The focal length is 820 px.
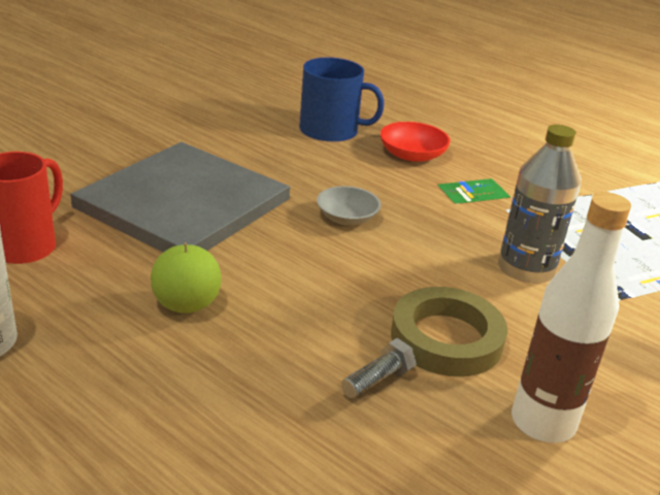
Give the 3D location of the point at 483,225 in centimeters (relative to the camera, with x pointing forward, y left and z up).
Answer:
(103.8, -19.4, 2.8)

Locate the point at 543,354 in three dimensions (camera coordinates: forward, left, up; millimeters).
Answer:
(690, -180, -90)

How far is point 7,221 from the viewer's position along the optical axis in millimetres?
859

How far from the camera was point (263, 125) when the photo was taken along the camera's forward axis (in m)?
1.23

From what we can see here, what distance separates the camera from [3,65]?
4.411 ft

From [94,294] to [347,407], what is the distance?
0.30m

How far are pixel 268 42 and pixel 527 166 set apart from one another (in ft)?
2.57

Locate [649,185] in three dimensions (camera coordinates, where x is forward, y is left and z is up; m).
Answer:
(1.170, -0.455, 0.089)

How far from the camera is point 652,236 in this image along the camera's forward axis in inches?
41.29

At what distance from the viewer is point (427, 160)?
115.9cm

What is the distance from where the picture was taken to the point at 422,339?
79.8cm

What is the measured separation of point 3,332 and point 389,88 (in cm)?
83.8

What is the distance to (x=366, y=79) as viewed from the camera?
55.93 inches

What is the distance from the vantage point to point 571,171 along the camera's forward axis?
2.874 ft

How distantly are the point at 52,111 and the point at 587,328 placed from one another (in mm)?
872

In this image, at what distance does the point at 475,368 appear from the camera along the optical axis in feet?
2.60
